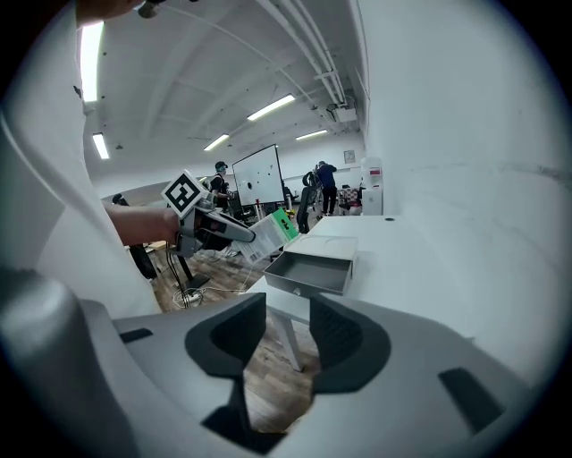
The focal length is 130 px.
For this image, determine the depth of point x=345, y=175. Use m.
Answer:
The depth is 5.182m.
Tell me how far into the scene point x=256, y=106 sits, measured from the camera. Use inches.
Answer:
Approximately 113.6in.
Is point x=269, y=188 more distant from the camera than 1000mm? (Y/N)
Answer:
Y
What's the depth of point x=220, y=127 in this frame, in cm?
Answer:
The camera is 347.2cm from point x=220, y=127.
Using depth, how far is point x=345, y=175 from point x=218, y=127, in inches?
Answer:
Roughly 198.0in.
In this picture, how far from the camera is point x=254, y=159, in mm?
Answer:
Close to 2153mm.
